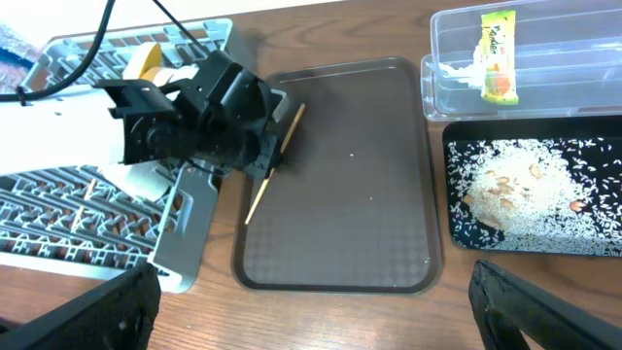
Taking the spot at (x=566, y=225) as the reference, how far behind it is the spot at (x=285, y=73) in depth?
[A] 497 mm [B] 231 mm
B
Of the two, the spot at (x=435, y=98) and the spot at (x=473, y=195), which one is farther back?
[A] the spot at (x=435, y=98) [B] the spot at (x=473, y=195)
A
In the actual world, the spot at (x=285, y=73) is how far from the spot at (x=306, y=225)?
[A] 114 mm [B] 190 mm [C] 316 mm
C
